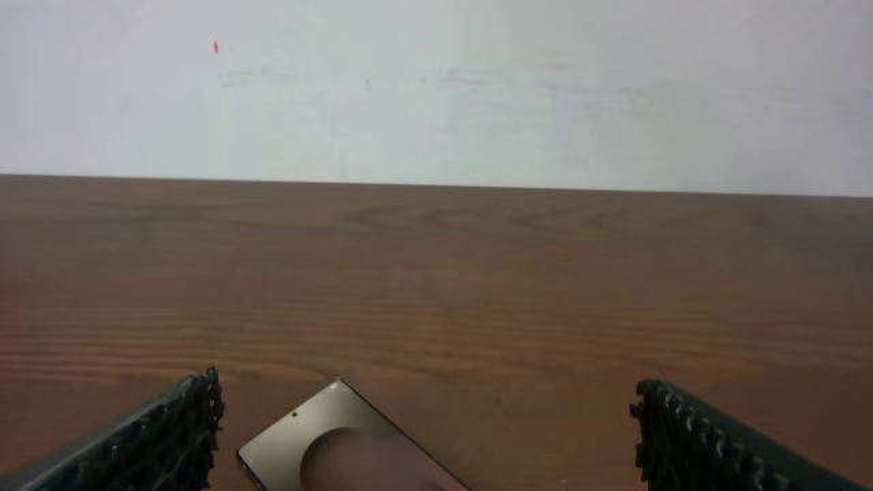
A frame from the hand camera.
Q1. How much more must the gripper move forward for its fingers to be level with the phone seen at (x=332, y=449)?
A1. 11 cm

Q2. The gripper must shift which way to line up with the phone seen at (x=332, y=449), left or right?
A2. Left

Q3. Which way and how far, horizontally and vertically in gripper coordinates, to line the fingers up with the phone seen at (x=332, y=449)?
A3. 6 cm to the left, 14 cm down

